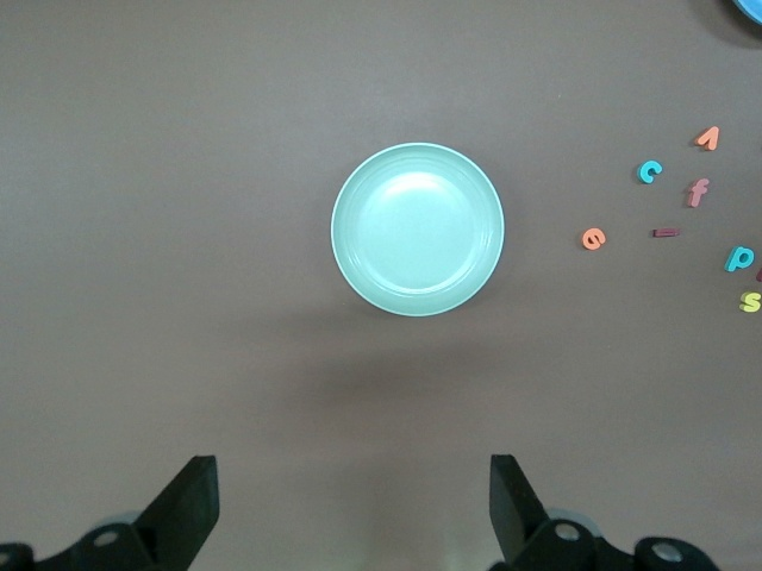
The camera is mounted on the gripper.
Relative to my fingertips, how far to the side is the blue plate at x=417, y=225? Answer in centimetres. -> Right: 4.8 cm.
Project the fingertip-to-blue plate at x=417, y=225 vector onto the approach axis: how long is it? Answer in centimetres. -> Roughly 38.9 cm.
How far should the fingers shift up or down, in the wrist frame, to be in line with the blue plate at x=417, y=225? Answer in centimetres. -> Up: 10.5 cm.
